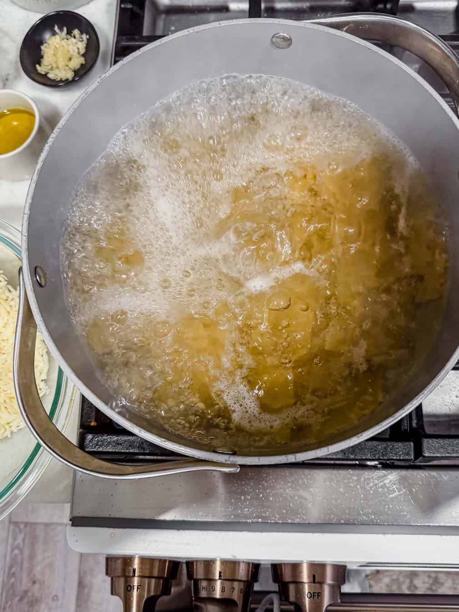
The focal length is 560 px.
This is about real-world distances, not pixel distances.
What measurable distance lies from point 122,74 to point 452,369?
41 cm

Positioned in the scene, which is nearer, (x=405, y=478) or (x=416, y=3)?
(x=405, y=478)

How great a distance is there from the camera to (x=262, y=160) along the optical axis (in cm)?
54

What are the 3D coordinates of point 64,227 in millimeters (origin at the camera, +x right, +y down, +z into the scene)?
(-152, -73, 516)

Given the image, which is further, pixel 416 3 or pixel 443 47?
pixel 416 3

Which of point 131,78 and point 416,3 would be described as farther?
point 416,3

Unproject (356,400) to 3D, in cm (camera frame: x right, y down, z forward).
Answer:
(11, 8, 48)

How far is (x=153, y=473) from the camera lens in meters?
0.40

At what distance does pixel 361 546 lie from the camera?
20.2 inches

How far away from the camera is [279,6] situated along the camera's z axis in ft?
2.12

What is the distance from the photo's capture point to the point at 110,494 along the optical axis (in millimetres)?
532

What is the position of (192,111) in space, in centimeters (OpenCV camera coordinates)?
(-4, -19, 54)

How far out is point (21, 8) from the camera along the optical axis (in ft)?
2.19

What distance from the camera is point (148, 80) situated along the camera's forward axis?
1.67 feet

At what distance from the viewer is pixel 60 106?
2.11 feet

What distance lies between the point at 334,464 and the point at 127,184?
1.08 feet

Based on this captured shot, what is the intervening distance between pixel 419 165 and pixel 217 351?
260 millimetres

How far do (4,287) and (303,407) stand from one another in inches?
13.8

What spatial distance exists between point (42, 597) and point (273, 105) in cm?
89

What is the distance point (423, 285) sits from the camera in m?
0.50

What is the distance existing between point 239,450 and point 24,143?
38cm
